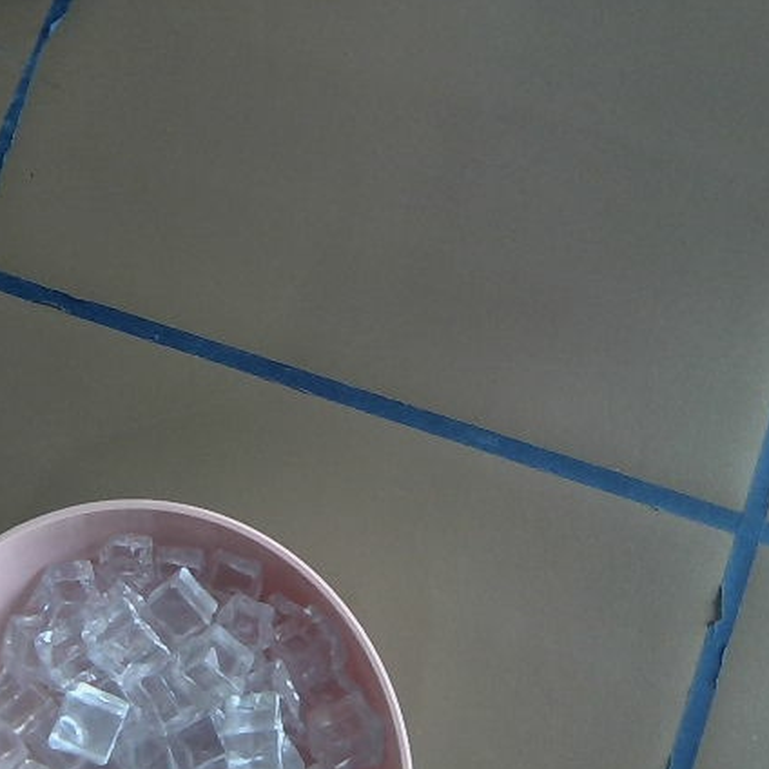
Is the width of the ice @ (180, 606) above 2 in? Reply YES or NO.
NO
